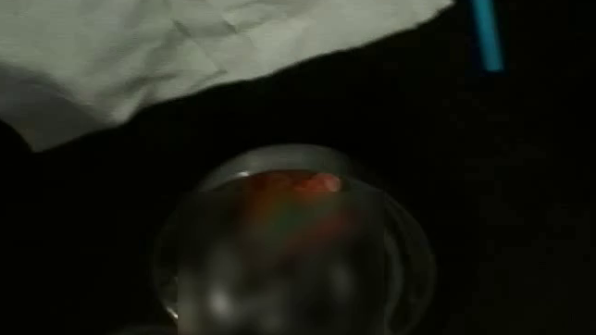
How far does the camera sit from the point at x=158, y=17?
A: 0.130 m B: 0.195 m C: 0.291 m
C
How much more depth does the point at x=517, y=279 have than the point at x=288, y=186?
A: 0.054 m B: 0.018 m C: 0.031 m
A
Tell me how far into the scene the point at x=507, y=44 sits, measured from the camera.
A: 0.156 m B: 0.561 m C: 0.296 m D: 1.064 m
C
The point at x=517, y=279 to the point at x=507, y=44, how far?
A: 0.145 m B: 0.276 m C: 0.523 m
A
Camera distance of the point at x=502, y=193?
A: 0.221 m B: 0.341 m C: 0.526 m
B
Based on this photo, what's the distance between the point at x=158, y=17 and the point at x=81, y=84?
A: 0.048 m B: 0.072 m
A
